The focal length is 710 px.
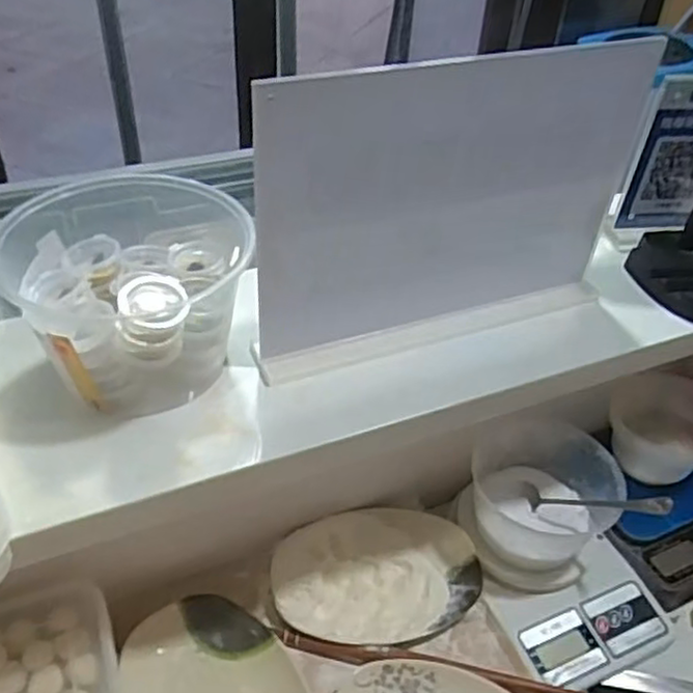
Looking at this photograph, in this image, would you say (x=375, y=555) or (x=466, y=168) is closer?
(x=466, y=168)

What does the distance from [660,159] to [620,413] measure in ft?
0.943

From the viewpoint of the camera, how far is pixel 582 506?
2.361ft

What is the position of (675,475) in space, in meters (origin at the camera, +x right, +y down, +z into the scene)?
(0.354, 0.139, 0.768)

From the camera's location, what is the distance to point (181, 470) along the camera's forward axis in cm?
46.0

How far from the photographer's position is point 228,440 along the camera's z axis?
47.2 cm

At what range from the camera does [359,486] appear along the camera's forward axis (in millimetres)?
698

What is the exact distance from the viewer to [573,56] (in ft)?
1.559

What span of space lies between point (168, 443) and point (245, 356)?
0.312 feet

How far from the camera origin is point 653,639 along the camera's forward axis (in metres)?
0.675

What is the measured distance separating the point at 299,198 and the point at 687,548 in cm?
56.0

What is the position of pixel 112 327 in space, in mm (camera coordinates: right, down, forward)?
(-150, -12, 458)

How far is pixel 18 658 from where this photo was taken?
573mm

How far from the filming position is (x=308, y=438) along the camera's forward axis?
18.65 inches

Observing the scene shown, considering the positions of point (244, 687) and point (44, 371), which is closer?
point (44, 371)

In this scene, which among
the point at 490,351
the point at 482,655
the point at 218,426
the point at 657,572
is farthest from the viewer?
the point at 657,572

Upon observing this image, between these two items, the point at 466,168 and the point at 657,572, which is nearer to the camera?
the point at 466,168

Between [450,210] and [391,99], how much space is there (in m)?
0.113

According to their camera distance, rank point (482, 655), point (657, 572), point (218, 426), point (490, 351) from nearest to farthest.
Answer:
1. point (218, 426)
2. point (490, 351)
3. point (482, 655)
4. point (657, 572)

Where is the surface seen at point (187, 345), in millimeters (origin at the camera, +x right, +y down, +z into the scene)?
(-108, 0, 485)

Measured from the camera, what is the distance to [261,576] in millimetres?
681

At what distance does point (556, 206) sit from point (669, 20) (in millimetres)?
2221

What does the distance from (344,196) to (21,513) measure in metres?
0.284
